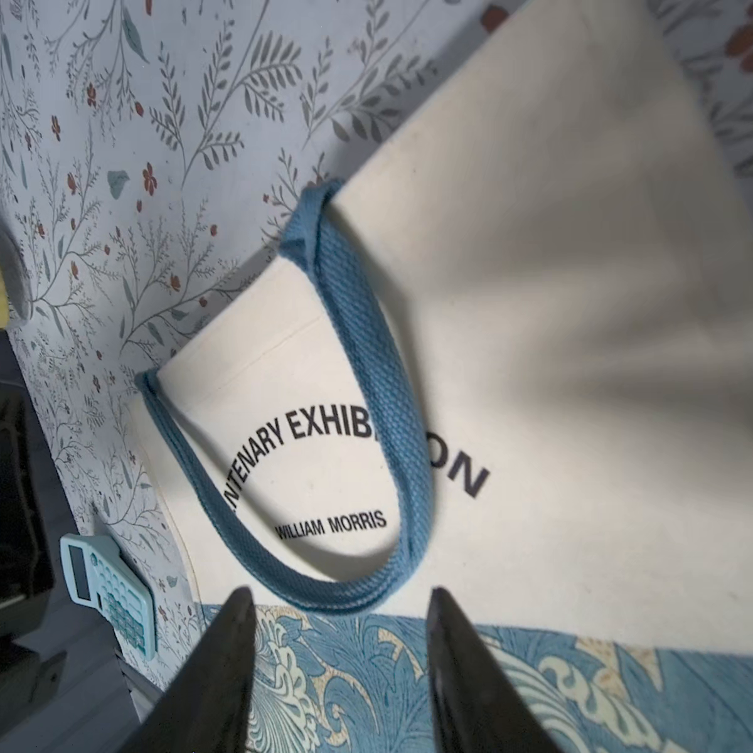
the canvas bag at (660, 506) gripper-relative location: Right by 9.1 cm, up by 0.1 cm and forward by 3.1 cm.
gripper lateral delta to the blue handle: Left by 1.2 cm.
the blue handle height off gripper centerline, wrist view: Up by 5.8 cm.
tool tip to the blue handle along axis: 8.7 cm.
